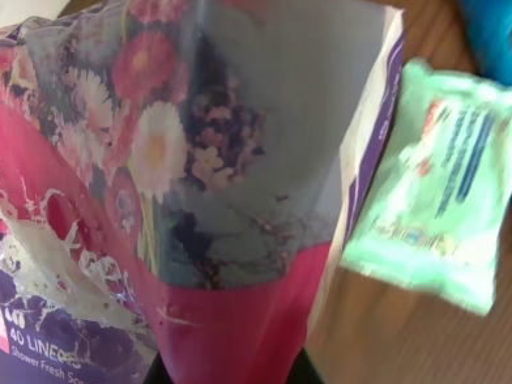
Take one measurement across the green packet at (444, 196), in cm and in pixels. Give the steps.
Actual size ≈ 12.7 cm
Endpoints: (414, 289), (482, 80)
Size in pixels = √((482 − 414)² + (289 − 80)²) = 220 px
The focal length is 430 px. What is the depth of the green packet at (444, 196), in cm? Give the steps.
Depth = focal length × actual size / size in pixels = 430 × 12.7 / 220 = 24.8 cm
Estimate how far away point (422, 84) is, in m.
0.246
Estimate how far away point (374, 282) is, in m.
0.257
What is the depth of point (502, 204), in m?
0.228
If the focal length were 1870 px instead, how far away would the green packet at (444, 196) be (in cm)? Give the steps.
Depth = focal length × actual size / size in pixels = 1870 × 12.7 / 220 = 108.0 cm
